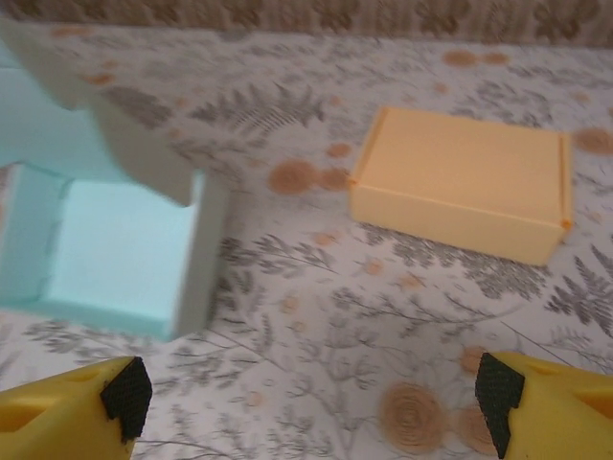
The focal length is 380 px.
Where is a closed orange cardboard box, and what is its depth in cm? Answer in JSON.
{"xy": [460, 182], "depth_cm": 27.2}
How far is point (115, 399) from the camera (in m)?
0.078
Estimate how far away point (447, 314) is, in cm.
25.7
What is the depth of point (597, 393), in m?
0.071
